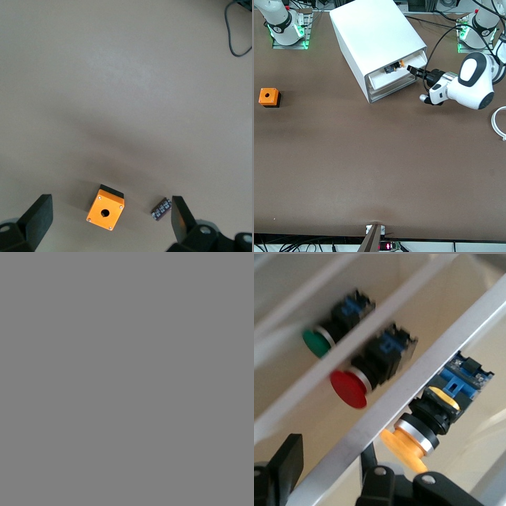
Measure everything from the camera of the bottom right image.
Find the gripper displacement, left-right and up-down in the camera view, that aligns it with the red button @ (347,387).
right: 1.1 cm and up: 2.3 cm
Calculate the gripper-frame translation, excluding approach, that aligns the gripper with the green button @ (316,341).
left: 2.0 cm and up: 5.5 cm
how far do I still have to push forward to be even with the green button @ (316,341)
11.7 cm
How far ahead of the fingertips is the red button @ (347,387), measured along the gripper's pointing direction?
5.9 cm
